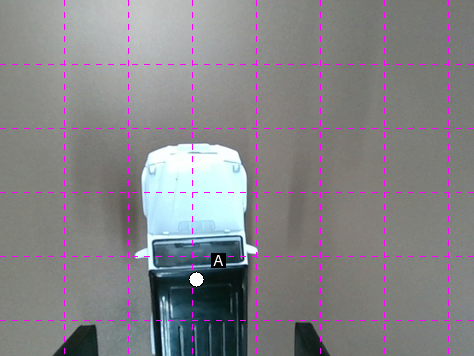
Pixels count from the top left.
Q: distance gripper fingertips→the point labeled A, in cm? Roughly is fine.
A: 3
